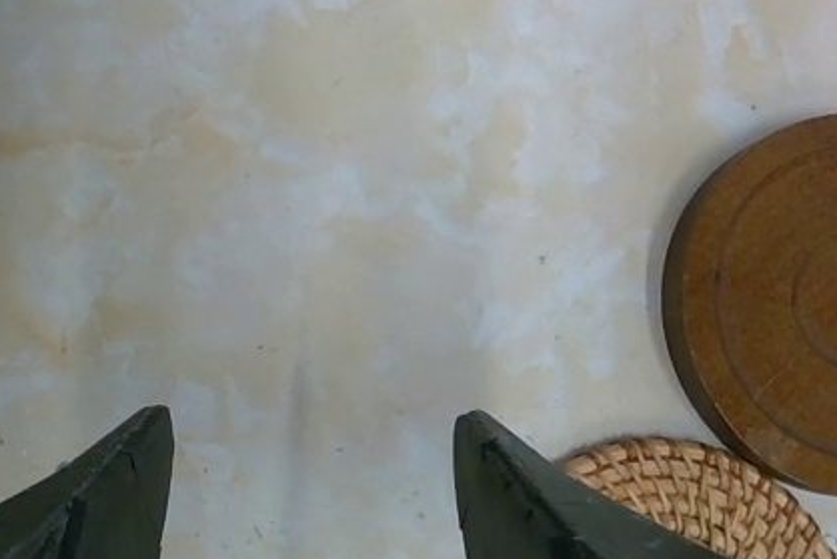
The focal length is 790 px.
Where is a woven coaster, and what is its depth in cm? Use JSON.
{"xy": [691, 487], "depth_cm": 21.5}
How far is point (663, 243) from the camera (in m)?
0.225
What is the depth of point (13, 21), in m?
0.225
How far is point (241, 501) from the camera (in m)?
0.215
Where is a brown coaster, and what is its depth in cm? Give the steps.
Location: (803, 259)
Edge pixels: (800, 123), (800, 483)
Span in the image = 483 − 123 = 360 px
Physical span ≈ 10.1 cm
Distance = focal length × physical span / span in the image = 790 × 10.1 / 360 = 22.2 cm
